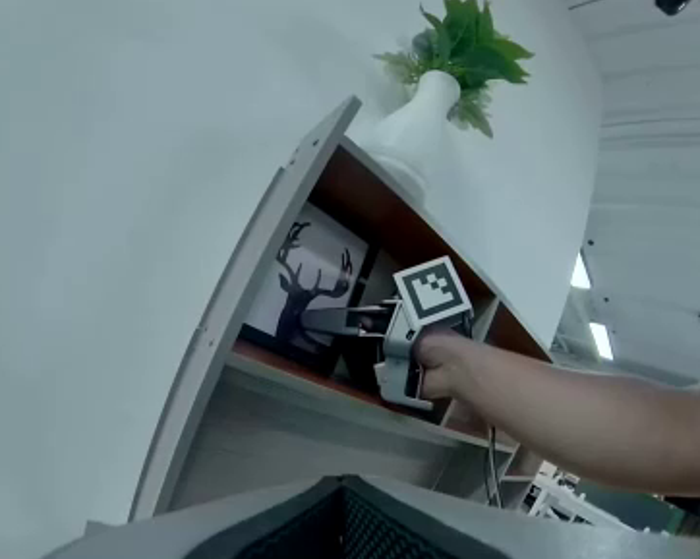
(1) What's the z-distance of the spot at (267, 163) from the camera (centimeters)?
Solution: 35.6 cm
(2) Roughly how much farther back than the spot at (271, 275) is the spot at (577, 484) (centimeters)?
Solution: 142.8 cm
(3) What depth would a depth sensor at the camera report for the spot at (376, 138) (centimeters)?
Solution: 31.8 cm
(4) Along the viewing direction, how far away is the spot at (515, 188) (centimeters)?
Solution: 65.5 cm
